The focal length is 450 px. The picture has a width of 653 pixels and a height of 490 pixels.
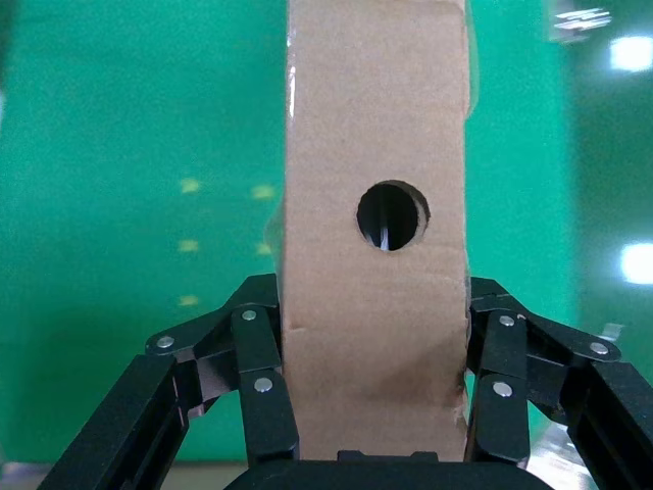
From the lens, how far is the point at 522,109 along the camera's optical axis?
0.53 meters

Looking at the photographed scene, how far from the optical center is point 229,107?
0.48m

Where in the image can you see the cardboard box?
[377,123]

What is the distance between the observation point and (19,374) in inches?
16.67

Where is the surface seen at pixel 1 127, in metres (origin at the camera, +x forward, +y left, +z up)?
(0.463, 0.333, 0.121)

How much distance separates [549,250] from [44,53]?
0.59m

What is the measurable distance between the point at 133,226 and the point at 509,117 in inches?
17.26

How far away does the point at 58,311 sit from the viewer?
436mm

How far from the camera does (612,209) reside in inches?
20.32

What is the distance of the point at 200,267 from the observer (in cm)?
45.5

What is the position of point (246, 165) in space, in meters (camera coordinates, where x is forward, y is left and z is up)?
(0.472, 0.084, 0.083)

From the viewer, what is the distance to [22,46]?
479mm

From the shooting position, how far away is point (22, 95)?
470 millimetres

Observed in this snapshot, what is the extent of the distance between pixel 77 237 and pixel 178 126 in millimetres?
152

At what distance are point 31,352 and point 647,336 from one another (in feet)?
2.15
